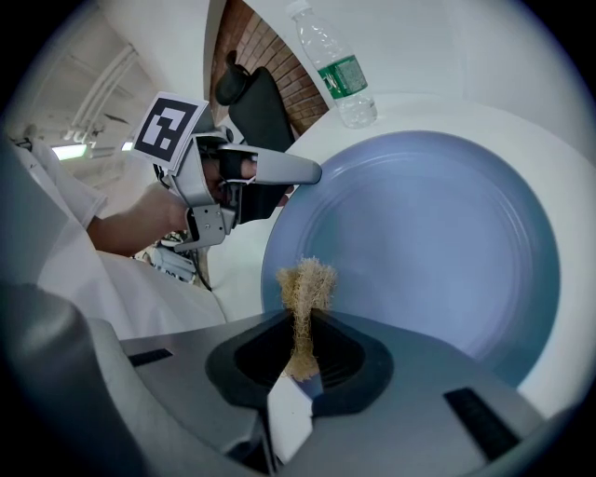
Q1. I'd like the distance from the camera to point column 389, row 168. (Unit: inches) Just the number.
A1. 5.1

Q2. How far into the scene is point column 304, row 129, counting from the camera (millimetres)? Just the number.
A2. 852

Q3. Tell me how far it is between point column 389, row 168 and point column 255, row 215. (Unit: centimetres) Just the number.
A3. 17.3

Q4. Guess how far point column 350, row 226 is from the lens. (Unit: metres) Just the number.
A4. 0.142

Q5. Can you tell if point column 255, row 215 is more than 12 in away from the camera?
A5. No

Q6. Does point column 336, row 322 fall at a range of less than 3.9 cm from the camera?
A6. No

